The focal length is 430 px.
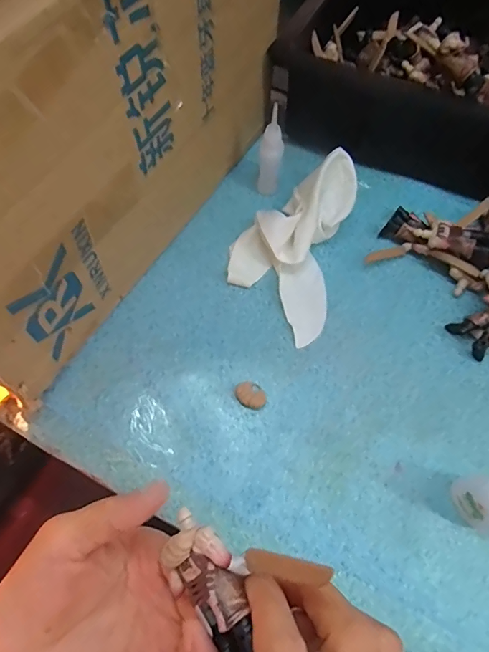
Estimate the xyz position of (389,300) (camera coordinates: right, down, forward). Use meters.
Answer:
(0.127, -0.022, 0.376)

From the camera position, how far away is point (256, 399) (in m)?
0.327

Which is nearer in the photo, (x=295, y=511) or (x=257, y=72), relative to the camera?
(x=295, y=511)

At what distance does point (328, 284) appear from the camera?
38.2cm

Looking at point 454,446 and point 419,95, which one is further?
point 419,95

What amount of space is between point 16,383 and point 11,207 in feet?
0.409

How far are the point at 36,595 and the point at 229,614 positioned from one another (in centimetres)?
8.5

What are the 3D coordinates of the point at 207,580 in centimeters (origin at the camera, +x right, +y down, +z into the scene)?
(-1.5, 10.0, 16.9)

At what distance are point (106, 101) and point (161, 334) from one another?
178 mm

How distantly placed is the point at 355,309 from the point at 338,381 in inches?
2.72

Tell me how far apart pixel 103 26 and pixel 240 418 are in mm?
254

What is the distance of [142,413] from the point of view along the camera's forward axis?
1.069 feet

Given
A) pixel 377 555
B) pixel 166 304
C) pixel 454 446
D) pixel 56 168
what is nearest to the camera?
pixel 56 168

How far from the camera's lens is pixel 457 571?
0.942 feet

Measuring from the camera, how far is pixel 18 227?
21.8cm

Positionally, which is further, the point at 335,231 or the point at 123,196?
the point at 335,231

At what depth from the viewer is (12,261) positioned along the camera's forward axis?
22.5 centimetres

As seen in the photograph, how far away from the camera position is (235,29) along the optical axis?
316 mm

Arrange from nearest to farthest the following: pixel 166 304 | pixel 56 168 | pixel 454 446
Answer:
pixel 56 168 → pixel 454 446 → pixel 166 304

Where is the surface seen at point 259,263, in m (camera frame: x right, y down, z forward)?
(0.013, -0.057, 0.387)

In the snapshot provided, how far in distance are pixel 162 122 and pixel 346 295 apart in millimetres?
202

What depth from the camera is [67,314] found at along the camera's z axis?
302 millimetres

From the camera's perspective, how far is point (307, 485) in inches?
12.01
